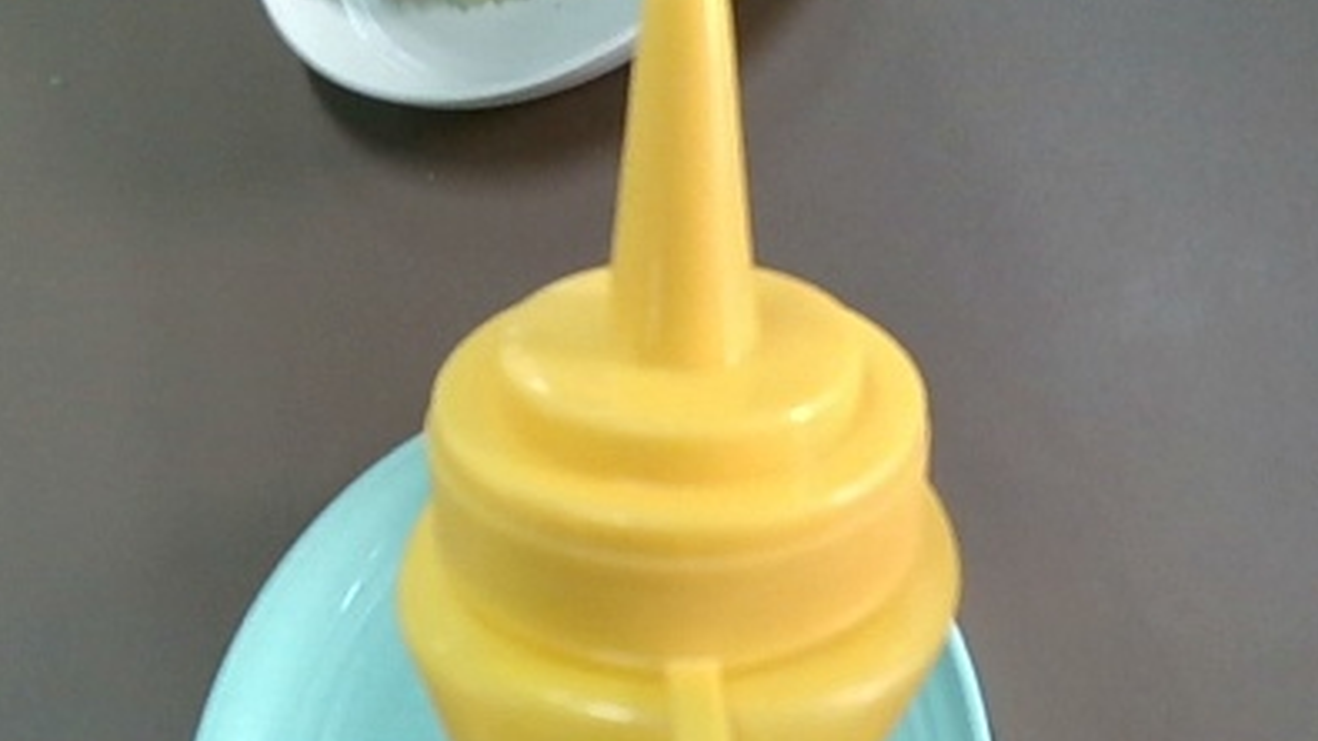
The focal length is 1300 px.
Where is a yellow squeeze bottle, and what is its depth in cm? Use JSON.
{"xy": [679, 579], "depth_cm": 8.3}
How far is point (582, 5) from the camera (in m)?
0.38
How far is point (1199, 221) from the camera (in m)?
0.30
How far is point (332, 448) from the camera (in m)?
0.36
